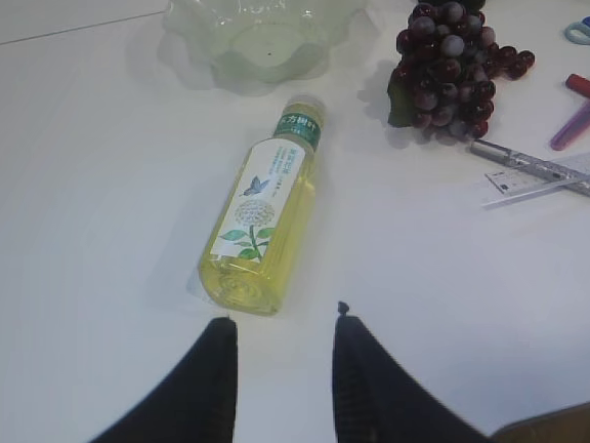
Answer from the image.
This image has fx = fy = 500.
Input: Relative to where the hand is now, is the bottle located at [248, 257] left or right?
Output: For the bottle located at [248, 257], it's left.
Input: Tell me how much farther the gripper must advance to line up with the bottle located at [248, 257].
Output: Roughly 212 millimetres.
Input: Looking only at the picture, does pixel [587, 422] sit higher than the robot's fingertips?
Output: No.
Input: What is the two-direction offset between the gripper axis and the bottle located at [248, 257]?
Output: Move 22 millimetres to the left and 75 millimetres down.
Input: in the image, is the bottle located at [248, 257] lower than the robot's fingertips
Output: No.
